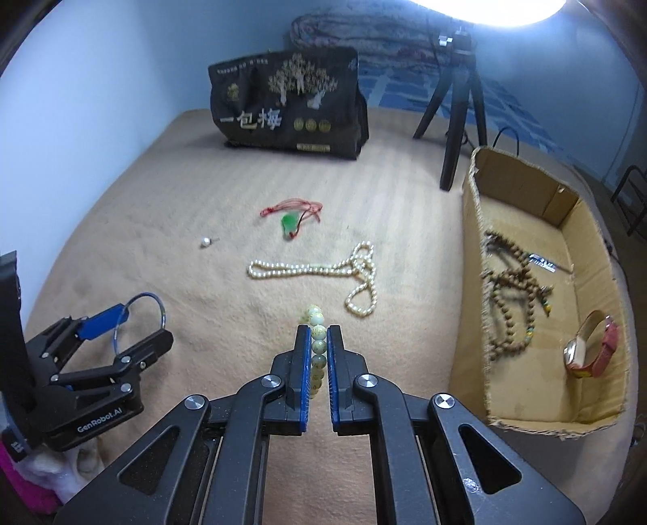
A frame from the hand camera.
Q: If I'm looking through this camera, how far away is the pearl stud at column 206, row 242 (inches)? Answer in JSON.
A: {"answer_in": 9.3}
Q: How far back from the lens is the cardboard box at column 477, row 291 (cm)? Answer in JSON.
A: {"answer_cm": 12.9}
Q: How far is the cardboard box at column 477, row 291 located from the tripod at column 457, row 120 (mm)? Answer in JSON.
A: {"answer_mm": 213}
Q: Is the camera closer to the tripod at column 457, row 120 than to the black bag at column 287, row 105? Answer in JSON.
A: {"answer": true}
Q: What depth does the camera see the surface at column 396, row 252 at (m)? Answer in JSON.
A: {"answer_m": 0.211}
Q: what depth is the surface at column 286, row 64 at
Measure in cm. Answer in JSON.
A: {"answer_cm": 22.7}
